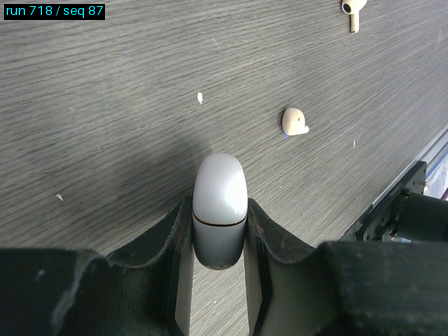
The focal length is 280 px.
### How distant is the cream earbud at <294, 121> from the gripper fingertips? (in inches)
3.0 inches.

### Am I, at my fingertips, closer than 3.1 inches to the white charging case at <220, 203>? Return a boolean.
True

